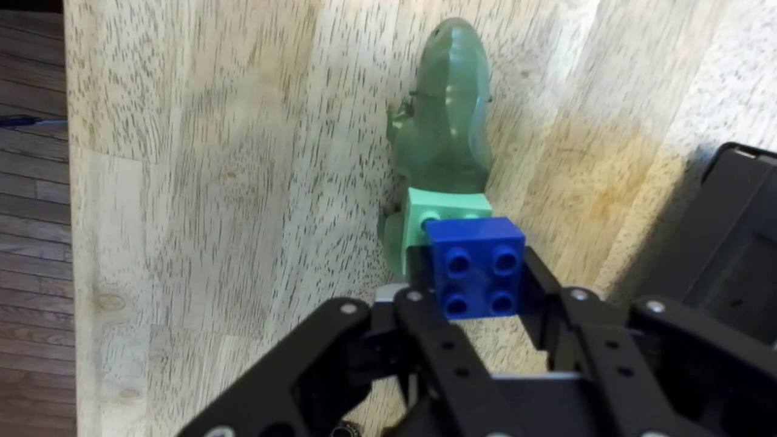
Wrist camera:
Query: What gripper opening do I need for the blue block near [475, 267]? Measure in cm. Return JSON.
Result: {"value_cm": 2.9}
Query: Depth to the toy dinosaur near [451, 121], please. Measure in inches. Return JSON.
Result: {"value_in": 6.9}
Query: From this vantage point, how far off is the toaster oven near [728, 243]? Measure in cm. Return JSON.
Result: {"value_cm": 21.2}
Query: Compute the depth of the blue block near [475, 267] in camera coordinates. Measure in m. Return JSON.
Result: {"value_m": 0.148}
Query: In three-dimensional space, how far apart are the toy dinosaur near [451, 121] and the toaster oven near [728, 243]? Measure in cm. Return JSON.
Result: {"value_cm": 15.0}
